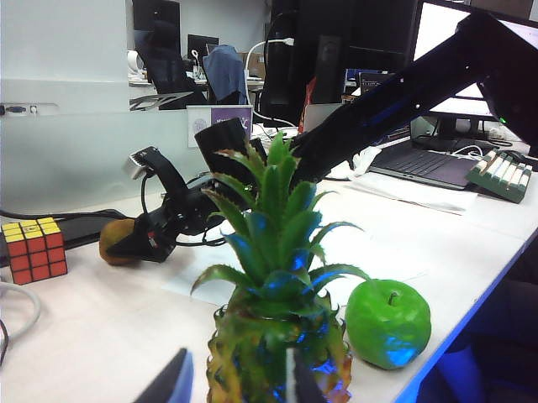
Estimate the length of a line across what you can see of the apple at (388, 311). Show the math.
Actual size ~ 8.0 cm
Edges: (388, 280), (388, 368)
Apparent size = 368 - 280 = 88 px
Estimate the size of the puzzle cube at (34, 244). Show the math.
Actual size ~ 7.5 cm
Edges: (29, 220), (42, 278)
Apparent size = sqrt((42 - 29)**2 + (278 - 220)**2) = 59 px
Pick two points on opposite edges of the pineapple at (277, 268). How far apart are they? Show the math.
Actual size ~ 8.9 cm
Edges: (208, 268), (357, 268)
Apparent size = 357 - 208 = 149 px
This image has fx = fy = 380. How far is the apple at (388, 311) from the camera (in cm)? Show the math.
Distance = focal length * actual size / apparent size = 380 * 8.0 / 88 = 34.5 cm
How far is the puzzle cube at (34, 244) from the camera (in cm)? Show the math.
Distance = focal length * actual size / apparent size = 380 * 7.5 / 59 = 48.3 cm
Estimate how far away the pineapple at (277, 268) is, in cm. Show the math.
Distance = focal length * actual size / apparent size = 380 * 8.9 / 149 = 22.7 cm
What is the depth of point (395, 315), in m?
0.336
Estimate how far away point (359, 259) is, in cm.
55.8
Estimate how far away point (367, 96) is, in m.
0.389
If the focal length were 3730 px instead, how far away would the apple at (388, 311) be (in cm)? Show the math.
Distance = focal length * actual size / apparent size = 3730 * 8.0 / 88 = 339.1 cm
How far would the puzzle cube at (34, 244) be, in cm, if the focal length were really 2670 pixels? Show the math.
Distance = focal length * actual size / apparent size = 2670 * 7.5 / 59 = 339.4 cm
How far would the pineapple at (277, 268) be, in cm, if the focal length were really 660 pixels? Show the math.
Distance = focal length * actual size / apparent size = 660 * 8.9 / 149 = 39.4 cm
